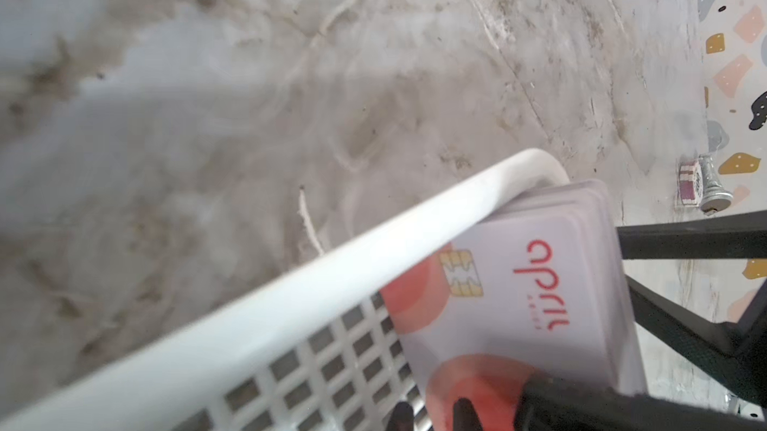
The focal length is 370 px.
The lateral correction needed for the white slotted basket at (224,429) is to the left.
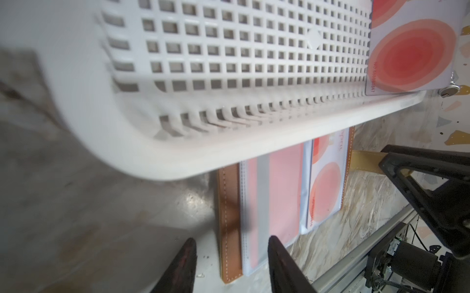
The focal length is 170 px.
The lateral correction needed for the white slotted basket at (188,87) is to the left.
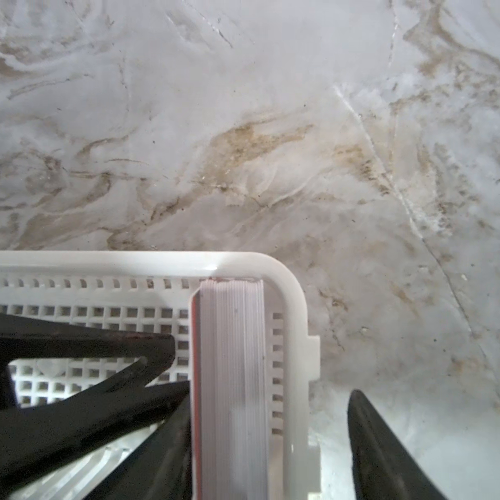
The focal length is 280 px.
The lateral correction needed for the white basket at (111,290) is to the left.
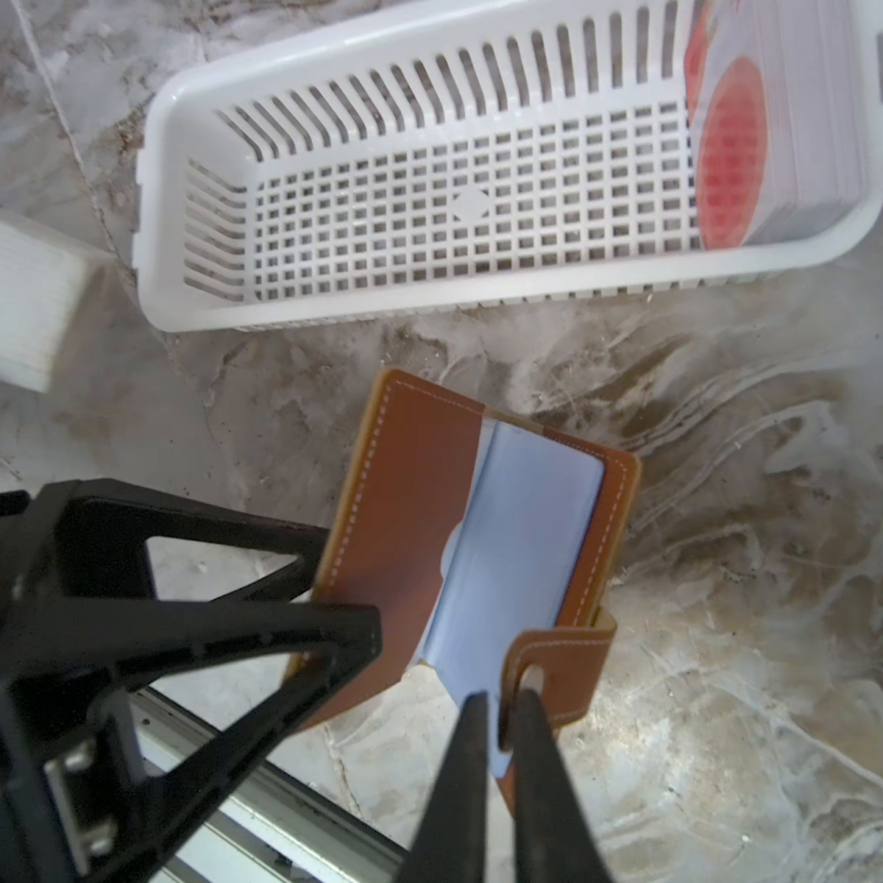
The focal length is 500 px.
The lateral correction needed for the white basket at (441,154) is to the left.
